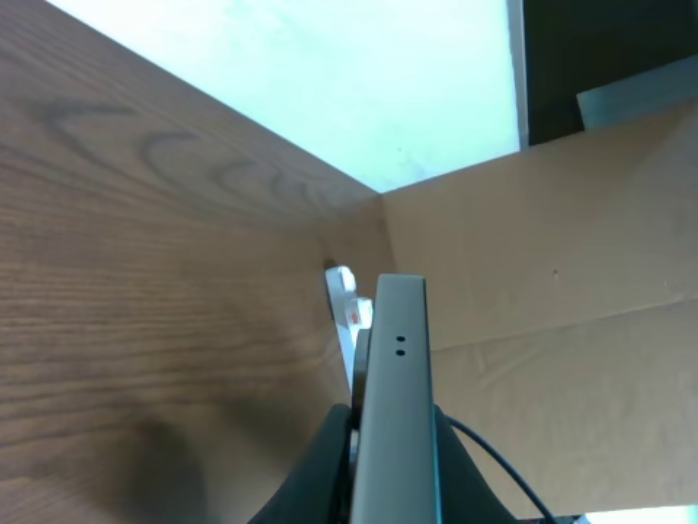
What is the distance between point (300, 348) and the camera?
2.107 ft

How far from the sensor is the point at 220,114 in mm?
600

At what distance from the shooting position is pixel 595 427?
0.97 meters

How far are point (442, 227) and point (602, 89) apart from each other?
1.531ft

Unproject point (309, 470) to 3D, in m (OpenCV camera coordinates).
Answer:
(-0.006, 0.030, 0.068)

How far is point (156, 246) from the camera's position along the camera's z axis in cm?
44.2

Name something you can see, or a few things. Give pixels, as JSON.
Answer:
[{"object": "phone", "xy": [396, 386]}]

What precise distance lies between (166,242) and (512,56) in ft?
1.64

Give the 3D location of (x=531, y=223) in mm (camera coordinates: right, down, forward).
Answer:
(416, -88, 1045)

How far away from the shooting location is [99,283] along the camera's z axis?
375 mm

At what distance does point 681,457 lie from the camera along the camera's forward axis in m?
0.90

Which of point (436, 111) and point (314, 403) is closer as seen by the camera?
point (314, 403)

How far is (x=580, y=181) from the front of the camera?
100.4cm

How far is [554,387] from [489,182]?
488mm

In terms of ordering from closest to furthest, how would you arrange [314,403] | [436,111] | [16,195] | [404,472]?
1. [404,472]
2. [16,195]
3. [314,403]
4. [436,111]

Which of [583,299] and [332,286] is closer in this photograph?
[332,286]

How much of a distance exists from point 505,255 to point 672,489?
591 mm

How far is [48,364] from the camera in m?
0.32
